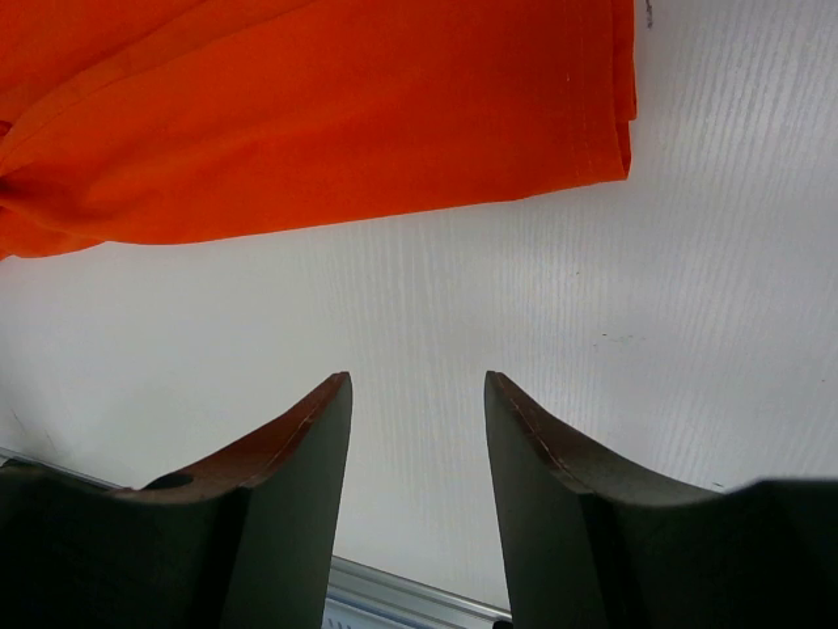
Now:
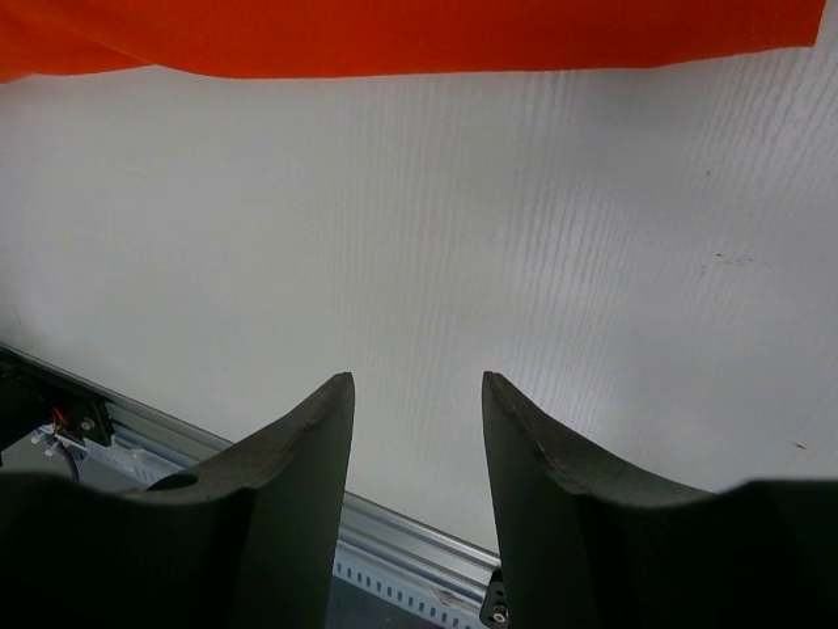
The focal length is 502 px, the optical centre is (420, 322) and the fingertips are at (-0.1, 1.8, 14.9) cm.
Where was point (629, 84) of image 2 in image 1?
[503, 214]
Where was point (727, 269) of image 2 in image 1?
[614, 345]
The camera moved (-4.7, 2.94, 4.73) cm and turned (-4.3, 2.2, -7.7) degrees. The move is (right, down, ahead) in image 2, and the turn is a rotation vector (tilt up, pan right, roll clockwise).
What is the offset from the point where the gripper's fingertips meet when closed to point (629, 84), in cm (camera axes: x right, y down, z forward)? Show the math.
Match in image 1: (503, 214)
Lens distortion: small
Without the rotation = (503, 214) rotated by (4.3, -2.2, 7.7) degrees = (501, 186)
Parallax in x = 501 - 629 = -128 px
Pixels from centre = 501 - 420 = 81 px
Depth = (focal length * move right - pixels from centre * move ahead) / parallax = (502 * (-4.7) - 81 * 4.73) / (-128) = (-2359.4 - 383.13) / (-128) = -2742.53 / (-128) = 21.4 cm
Right of the camera: about 9.0 cm
Down from the camera: about -10.3 cm
Offset = (right, down, depth) - fingertips = (9.0, -10.3, 21.4) - (-0.1, 1.8, 14.9) = (9.1, -12.1, 6.5) cm
Would the fingertips close on that exact spot? no
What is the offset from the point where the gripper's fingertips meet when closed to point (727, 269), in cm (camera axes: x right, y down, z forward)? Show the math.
Match in image 1: (614, 345)
Lens distortion: small
Without the rotation = (614, 345) rotated by (4.3, -2.2, 7.7) degrees = (590, 331)
Parallax in x = 590 - 727 = -137 px
Pixels from centre = 590 - 420 = 170 px
Depth = (focal length * move right - pixels from centre * move ahead) / parallax = (502 * (-4.7) - 170 * 4.73) / (-137) = (-2359.4 - 804.1) / (-137) = -3163.5 / (-137) = 23.1 cm
Right of the camera: about 14.3 cm
Down from the camera: about -2.5 cm
Offset = (right, down, depth) - fingertips = (14.3, -2.5, 23.1) - (-0.1, 1.8, 14.9) = (14.4, -4.3, 8.2) cm
Would the fingertips close on that exact spot? no
